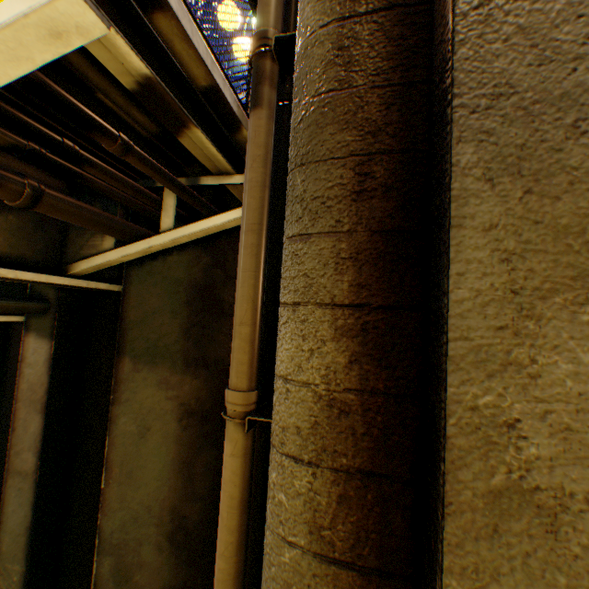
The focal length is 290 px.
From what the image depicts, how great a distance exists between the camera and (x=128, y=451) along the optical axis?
3348 millimetres

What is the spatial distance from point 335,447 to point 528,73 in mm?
1723

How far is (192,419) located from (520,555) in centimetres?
297

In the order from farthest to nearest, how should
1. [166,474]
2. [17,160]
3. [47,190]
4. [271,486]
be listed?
[166,474] > [17,160] > [47,190] > [271,486]

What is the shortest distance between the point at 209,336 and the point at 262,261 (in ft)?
5.28

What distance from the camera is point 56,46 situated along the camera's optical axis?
103 cm

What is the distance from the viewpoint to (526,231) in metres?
1.01

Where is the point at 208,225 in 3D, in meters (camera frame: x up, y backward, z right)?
(0.65, -2.79, -0.81)

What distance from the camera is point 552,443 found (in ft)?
3.10

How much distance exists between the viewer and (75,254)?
313cm

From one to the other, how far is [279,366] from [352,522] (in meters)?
0.82

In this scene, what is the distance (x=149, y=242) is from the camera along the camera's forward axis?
2912 mm

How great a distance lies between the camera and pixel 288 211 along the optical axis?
68.7 inches

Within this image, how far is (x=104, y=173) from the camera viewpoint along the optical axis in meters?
2.31

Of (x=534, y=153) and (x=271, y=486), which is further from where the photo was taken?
(x=271, y=486)

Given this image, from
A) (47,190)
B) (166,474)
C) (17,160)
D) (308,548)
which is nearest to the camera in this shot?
(308,548)

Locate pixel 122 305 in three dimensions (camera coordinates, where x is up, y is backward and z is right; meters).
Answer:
(-0.13, -3.53, -2.06)

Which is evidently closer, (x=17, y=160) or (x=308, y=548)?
(x=308, y=548)

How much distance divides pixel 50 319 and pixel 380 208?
14.0 feet

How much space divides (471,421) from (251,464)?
1.48 m

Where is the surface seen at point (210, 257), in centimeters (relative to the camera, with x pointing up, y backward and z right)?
(42, -335, -96)

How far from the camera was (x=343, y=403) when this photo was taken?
1465mm
